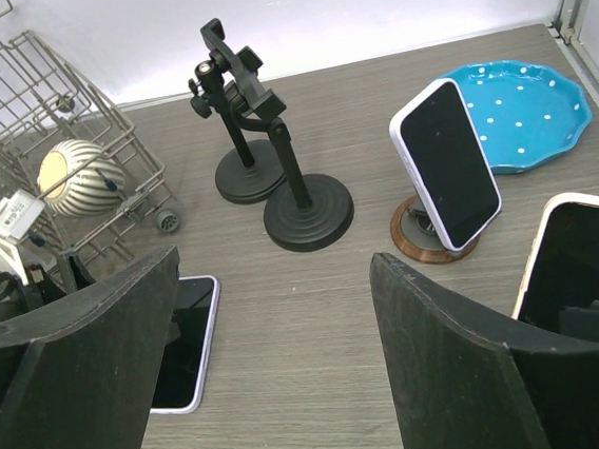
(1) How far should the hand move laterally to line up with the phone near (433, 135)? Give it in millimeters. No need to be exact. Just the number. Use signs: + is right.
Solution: +130
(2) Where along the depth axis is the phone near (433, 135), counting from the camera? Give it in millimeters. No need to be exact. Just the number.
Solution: 342
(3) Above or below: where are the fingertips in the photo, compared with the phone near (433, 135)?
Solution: below
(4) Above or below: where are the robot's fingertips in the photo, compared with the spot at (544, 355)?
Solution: above
